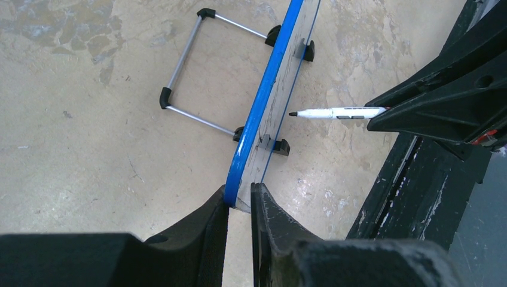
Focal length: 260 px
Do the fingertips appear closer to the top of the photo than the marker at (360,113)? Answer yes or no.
No.

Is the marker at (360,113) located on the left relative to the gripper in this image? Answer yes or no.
no

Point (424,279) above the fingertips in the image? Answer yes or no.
No.

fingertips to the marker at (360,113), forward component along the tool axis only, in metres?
Close to 0.079 m.

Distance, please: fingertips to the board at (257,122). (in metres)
It's 0.052 m.

